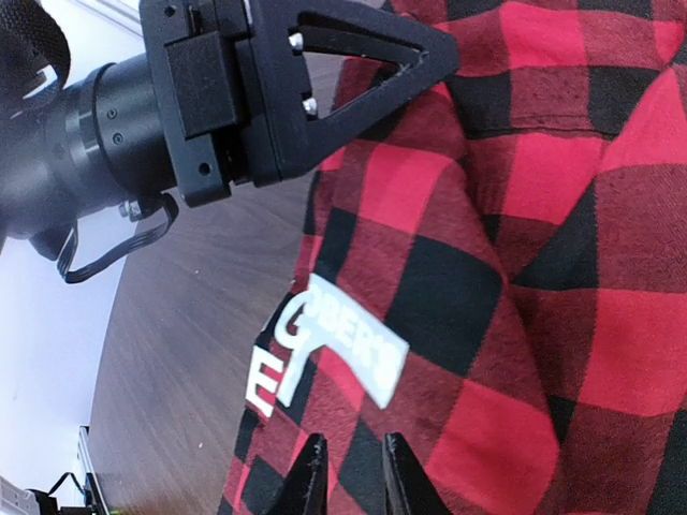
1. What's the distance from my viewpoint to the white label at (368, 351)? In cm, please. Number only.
13.7
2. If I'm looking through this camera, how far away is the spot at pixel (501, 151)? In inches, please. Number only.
5.9
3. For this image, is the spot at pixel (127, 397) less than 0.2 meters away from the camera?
Nope
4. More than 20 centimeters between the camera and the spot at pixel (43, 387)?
Yep
